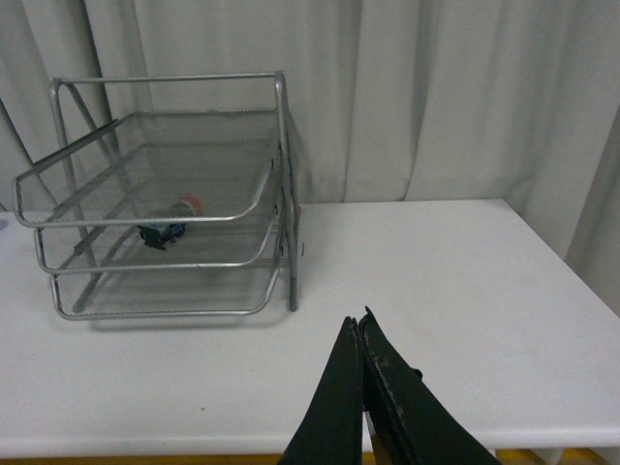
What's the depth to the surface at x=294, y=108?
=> 62.3 centimetres
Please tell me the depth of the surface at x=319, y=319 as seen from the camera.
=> 47.1 centimetres
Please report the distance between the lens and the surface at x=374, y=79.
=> 59.6 centimetres
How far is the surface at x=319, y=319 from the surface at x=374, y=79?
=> 37.6 centimetres
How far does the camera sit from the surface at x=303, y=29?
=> 56.1 centimetres
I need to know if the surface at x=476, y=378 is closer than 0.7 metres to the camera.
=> yes
